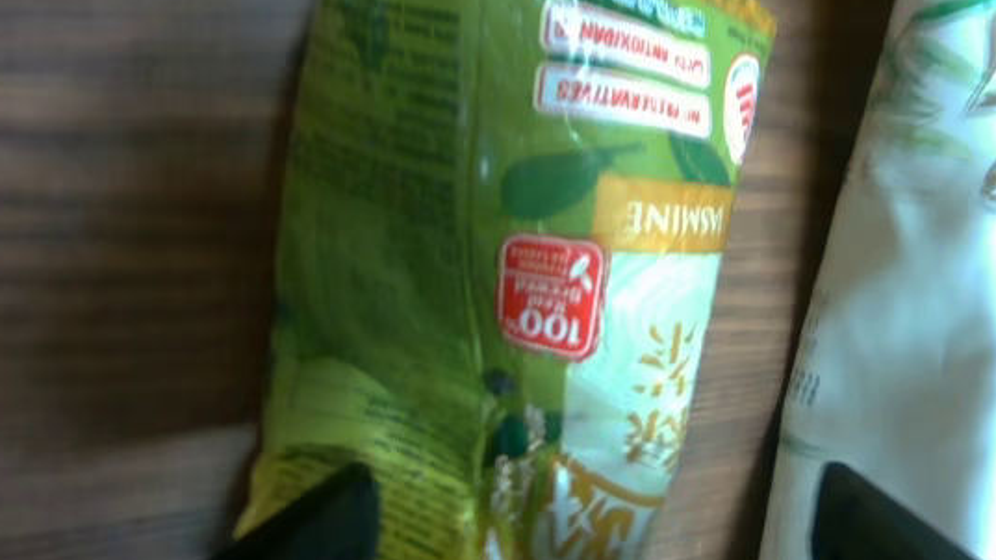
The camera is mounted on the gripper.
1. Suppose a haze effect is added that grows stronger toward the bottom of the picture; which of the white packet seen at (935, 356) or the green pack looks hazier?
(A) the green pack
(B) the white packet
B
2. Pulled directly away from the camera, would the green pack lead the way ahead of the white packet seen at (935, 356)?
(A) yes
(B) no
B
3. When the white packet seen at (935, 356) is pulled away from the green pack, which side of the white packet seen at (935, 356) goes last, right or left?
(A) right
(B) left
B
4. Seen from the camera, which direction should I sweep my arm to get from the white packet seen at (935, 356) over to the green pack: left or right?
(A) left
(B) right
A
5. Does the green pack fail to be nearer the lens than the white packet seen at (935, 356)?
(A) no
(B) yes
A
